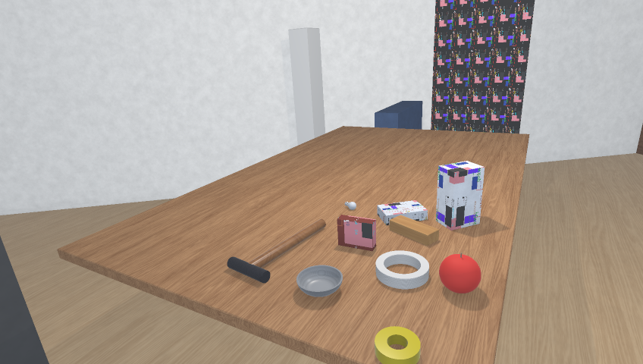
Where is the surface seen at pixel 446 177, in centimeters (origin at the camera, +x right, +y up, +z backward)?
(31.4, 1.2, -93.3)

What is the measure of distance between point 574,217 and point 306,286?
7.458ft

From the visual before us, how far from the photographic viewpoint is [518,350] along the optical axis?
1358 mm

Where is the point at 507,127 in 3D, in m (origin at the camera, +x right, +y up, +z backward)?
(1.023, 0.302, -2.037)

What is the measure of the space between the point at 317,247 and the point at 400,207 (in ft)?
0.91

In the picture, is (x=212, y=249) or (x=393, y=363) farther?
(x=212, y=249)

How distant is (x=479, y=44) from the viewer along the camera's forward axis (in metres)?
1.98

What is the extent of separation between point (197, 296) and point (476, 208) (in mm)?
702

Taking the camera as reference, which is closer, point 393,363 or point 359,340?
point 393,363

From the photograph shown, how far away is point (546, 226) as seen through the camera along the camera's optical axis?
224.8 centimetres

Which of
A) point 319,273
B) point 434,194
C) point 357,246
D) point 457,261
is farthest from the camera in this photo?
point 434,194

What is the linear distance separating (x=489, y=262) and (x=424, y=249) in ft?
0.46

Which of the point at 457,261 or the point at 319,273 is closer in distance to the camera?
the point at 457,261

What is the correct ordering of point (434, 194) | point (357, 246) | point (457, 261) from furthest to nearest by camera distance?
point (434, 194)
point (357, 246)
point (457, 261)

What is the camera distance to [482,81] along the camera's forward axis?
79.79 inches

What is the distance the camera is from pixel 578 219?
7.567ft

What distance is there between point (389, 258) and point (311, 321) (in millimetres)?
237

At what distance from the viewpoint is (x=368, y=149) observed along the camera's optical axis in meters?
1.79

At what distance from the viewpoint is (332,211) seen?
1112 millimetres

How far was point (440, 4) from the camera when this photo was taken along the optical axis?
200.8 centimetres

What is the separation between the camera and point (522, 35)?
6.140ft

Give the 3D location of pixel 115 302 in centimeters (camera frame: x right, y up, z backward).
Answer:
(-99.0, -57.8, -178.3)

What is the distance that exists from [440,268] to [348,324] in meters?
0.21
